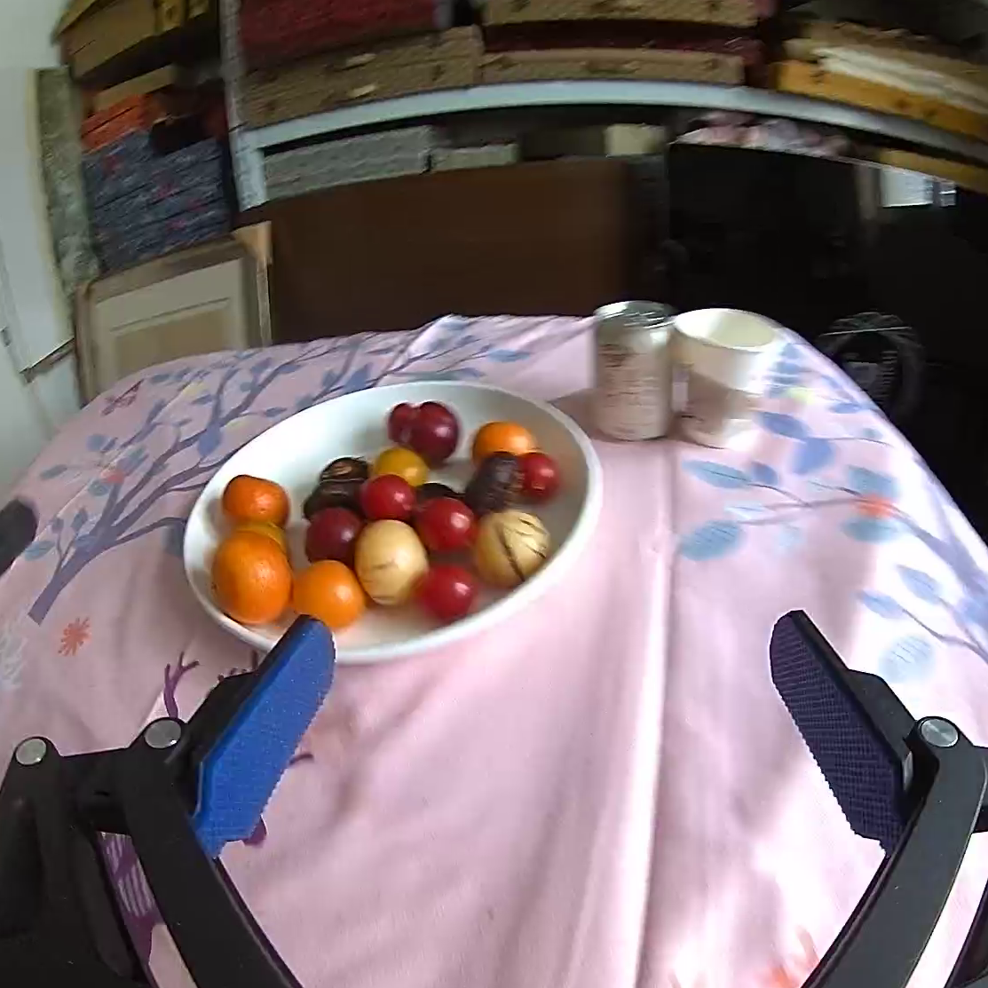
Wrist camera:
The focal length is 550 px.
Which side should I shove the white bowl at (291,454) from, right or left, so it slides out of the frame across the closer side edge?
Right
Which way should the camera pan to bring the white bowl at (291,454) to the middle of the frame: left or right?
Left
